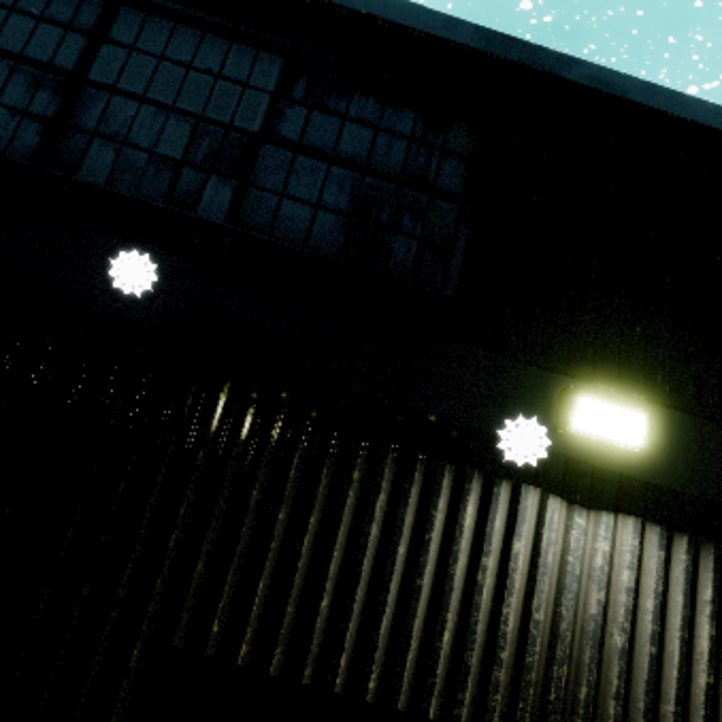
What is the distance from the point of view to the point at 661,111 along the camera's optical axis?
15.7 feet

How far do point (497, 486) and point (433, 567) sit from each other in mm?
582

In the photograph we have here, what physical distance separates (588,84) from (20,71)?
3796 millimetres

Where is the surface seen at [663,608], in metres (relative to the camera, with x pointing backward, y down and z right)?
(-3.94, 1.35, 1.65)

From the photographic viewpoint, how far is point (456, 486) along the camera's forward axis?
3884mm

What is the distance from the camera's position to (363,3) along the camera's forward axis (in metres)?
4.50

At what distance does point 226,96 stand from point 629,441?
10.8ft

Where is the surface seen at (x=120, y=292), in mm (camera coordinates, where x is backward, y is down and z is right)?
(-3785, -392, -1373)

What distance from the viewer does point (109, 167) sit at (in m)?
4.12

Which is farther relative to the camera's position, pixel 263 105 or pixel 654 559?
pixel 263 105

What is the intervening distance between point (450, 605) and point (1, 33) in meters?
4.47

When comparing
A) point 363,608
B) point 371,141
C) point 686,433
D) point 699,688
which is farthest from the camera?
point 371,141

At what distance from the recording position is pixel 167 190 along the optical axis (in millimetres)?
4157

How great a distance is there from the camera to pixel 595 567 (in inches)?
154

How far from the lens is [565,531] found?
12.9ft

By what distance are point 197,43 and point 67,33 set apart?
85cm

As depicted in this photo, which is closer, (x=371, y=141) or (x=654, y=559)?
(x=654, y=559)

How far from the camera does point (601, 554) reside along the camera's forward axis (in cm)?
395

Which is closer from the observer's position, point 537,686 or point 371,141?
point 537,686

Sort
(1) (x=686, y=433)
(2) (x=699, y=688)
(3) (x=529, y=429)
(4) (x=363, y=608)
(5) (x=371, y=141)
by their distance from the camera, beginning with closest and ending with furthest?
(3) (x=529, y=429), (4) (x=363, y=608), (2) (x=699, y=688), (1) (x=686, y=433), (5) (x=371, y=141)

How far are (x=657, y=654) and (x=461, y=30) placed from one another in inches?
158

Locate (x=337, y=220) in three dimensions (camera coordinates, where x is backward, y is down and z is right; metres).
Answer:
(-4.34, -0.91, -0.16)

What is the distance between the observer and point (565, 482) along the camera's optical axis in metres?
4.02
